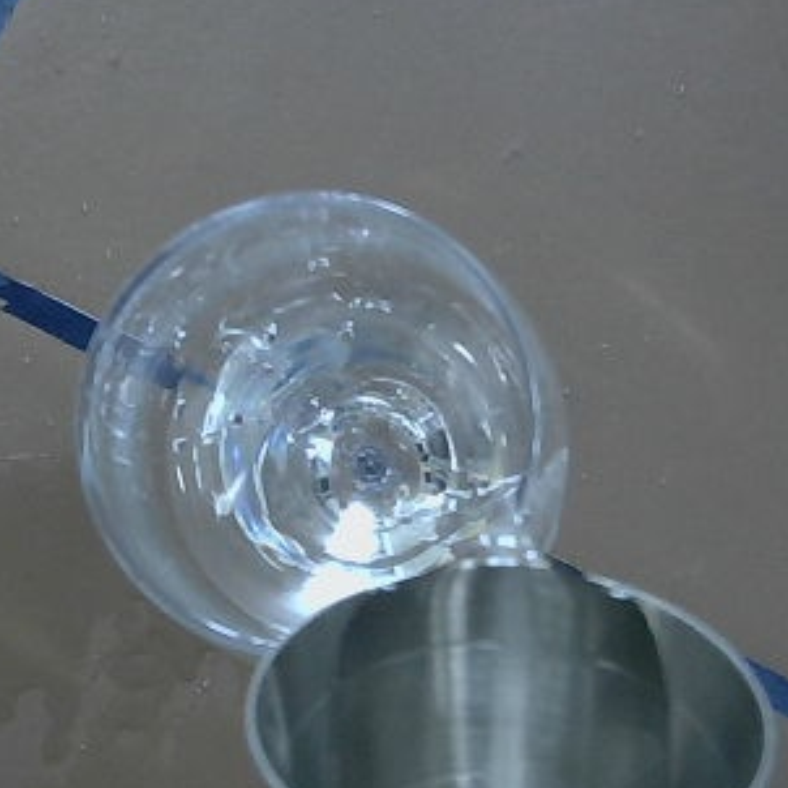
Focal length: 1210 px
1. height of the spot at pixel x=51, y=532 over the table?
~0.0 in
